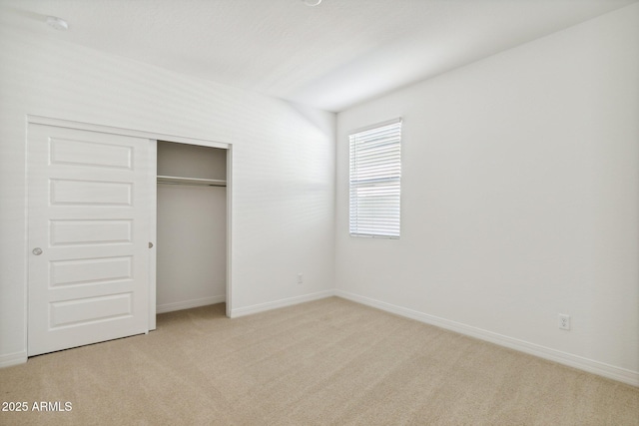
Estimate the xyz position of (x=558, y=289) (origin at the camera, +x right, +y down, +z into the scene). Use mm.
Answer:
(2000, 643, 2729)

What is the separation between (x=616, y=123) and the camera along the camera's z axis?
246cm

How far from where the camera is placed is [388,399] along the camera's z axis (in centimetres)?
218

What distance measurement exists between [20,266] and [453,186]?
13.3ft

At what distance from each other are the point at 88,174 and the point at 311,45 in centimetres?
238

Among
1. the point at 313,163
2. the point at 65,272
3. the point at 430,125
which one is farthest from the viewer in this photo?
the point at 313,163

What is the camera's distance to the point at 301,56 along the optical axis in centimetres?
316

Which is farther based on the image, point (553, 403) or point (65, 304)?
point (65, 304)

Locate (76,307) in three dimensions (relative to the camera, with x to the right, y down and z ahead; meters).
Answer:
(-2.23, 0.87, 3.00)

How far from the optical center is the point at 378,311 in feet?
13.5

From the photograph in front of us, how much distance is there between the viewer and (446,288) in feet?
11.5

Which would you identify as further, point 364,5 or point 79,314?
point 79,314

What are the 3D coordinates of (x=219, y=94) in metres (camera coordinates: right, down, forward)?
(-1.17, -1.38, 3.79)

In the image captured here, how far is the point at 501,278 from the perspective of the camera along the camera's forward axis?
3.08 m

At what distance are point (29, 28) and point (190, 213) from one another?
2288mm

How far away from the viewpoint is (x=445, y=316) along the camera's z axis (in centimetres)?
352

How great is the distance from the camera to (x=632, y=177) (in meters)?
2.39

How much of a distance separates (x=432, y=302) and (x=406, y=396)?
159cm

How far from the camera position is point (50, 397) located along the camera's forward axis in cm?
219

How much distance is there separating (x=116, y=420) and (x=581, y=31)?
14.2ft

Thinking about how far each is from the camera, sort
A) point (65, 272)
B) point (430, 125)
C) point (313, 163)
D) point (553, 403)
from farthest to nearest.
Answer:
point (313, 163) → point (430, 125) → point (65, 272) → point (553, 403)

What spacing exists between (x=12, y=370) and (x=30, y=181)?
1.52 m

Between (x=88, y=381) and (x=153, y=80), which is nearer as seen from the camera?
(x=88, y=381)
